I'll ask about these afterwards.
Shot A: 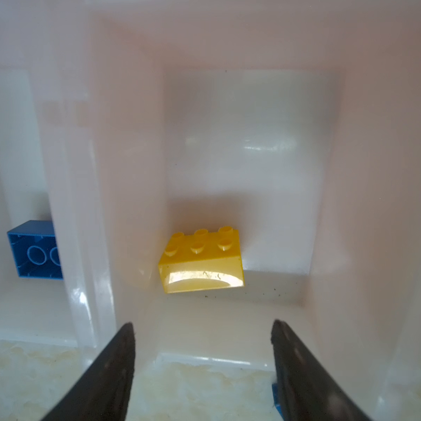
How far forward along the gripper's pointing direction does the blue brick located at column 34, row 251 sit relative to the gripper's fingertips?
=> ~6.5 centimeters
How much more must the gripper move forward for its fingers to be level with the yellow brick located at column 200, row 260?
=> ~4.1 centimeters
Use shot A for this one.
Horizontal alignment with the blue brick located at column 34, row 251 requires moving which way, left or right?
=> left
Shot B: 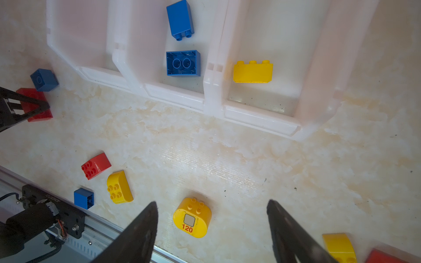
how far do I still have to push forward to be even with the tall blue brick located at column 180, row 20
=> ~19.4 centimeters
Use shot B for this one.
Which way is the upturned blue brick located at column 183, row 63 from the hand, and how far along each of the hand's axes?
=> 4.0 centimeters left, then 6.7 centimeters up, then 17.1 centimeters forward
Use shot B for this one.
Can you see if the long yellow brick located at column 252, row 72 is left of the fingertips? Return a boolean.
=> false
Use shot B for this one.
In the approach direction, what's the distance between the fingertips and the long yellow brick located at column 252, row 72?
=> ~13.2 centimeters
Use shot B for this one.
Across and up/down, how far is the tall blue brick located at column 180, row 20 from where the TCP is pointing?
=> 4.4 centimeters left, then 11.9 centimeters up
